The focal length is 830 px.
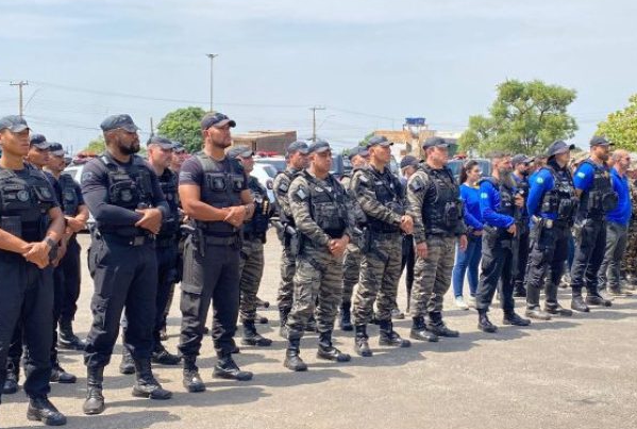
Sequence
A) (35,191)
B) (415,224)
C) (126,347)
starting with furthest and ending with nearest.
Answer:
(415,224) → (126,347) → (35,191)

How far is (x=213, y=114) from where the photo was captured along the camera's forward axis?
6.58m

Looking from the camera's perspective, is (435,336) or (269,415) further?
(435,336)

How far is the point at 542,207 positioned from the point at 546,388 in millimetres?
3226

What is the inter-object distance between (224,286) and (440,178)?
8.86ft

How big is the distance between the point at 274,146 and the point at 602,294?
184 ft

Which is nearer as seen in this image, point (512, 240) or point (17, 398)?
point (17, 398)

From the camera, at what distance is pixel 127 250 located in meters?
5.99

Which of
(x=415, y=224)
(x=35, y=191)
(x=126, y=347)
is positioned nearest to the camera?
(x=35, y=191)

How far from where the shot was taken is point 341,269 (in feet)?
23.7

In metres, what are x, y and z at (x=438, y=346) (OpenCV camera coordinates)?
(1.16, 1.27, 7.92)

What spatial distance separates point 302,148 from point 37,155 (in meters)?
2.57

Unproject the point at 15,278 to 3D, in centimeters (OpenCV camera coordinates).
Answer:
(-193, 41, 544)

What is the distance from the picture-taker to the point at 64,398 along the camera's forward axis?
20.6ft

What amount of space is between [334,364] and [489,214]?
9.12 ft

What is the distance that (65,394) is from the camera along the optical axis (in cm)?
641

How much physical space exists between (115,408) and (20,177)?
1.74 metres

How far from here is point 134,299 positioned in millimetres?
6152

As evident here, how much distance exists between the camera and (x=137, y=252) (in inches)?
238

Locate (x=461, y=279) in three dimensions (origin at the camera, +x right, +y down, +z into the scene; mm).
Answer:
(1766, 803, 10175)

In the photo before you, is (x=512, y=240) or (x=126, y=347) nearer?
(x=126, y=347)

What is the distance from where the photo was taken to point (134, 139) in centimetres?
600

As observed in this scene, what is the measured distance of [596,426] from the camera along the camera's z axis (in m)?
5.37
